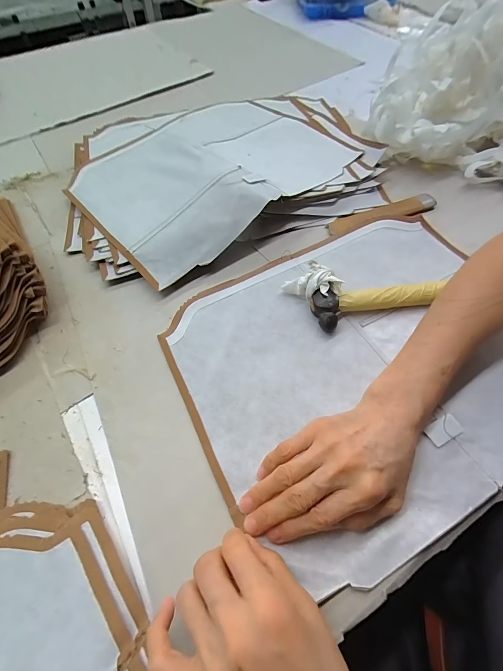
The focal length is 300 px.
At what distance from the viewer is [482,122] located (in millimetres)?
480

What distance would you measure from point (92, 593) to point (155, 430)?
123mm

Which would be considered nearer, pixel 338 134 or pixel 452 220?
pixel 452 220

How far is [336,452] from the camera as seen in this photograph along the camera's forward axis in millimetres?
227

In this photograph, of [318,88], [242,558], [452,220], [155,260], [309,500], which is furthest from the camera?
[318,88]

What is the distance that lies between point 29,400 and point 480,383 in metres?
0.461

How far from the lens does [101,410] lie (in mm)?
304

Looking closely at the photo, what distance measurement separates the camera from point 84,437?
0.956ft

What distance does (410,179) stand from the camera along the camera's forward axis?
1.621 ft

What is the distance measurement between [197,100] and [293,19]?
0.617m

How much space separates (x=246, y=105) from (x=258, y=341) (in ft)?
1.685

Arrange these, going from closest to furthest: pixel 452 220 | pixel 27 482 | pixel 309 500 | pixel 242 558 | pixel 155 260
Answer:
pixel 242 558 → pixel 309 500 → pixel 27 482 → pixel 155 260 → pixel 452 220

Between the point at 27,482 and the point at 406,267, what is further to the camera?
the point at 406,267

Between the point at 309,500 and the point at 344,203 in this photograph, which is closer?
the point at 309,500

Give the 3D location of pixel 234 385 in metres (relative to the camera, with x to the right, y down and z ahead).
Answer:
(-0.018, 0.052, 0.315)

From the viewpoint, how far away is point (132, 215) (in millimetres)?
431

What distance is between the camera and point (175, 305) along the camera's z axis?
1.207 feet

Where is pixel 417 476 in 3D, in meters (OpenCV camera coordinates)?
(0.144, 0.121, 0.260)

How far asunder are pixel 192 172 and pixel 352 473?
442 millimetres

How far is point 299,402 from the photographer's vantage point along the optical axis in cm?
30.1

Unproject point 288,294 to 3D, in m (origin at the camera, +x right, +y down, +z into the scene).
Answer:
(0.046, -0.051, 0.370)

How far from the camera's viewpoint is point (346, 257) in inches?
15.79

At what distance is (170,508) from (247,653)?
0.413 ft
